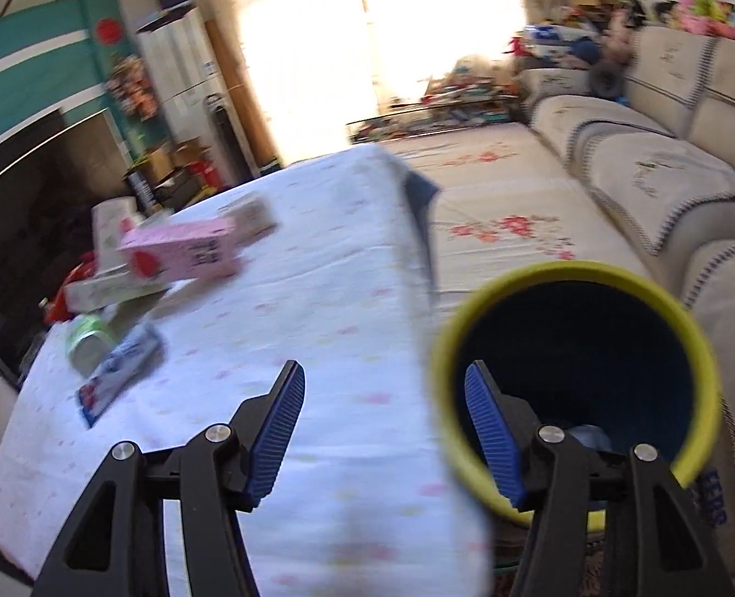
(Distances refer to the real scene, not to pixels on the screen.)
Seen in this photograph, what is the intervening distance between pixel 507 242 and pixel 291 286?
38.28 inches

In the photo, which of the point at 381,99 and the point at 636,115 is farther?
the point at 381,99

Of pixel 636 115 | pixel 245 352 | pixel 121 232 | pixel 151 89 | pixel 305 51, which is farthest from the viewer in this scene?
pixel 305 51

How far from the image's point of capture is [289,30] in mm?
2044

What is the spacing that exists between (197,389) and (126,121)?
264.3cm

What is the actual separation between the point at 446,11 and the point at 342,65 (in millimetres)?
952

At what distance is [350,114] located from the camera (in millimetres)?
2539

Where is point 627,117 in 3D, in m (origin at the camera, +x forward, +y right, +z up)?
(1.044, 1.188, 0.824)

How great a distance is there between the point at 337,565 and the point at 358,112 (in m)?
2.92

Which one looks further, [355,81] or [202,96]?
[355,81]

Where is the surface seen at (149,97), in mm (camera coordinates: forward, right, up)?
(1812, -1662, 1464)

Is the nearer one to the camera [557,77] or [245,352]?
[245,352]

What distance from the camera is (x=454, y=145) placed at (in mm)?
1890

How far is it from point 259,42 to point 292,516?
10.141 ft

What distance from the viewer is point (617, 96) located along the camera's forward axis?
1.26 metres

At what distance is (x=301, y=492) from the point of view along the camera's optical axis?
0.15m

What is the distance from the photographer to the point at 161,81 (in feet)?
6.01

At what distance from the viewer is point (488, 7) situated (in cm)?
173.2

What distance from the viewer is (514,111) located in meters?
1.99

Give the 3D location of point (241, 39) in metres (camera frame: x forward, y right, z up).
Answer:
(2.091, -1.095, 2.145)

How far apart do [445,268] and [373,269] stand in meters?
0.83

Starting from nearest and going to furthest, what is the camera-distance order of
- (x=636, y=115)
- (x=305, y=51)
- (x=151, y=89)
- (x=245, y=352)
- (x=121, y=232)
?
(x=245, y=352) < (x=121, y=232) < (x=636, y=115) < (x=151, y=89) < (x=305, y=51)

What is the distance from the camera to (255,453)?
74 mm
